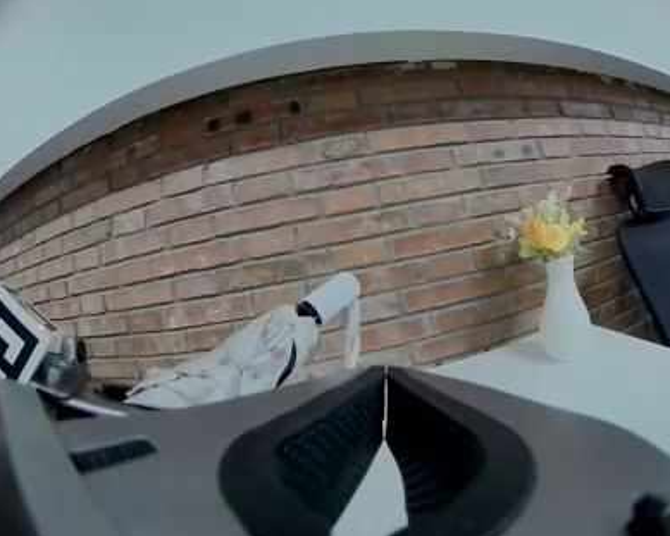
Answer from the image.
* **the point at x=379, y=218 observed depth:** 52 cm
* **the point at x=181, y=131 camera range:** 55 cm
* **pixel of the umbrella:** x=245, y=350
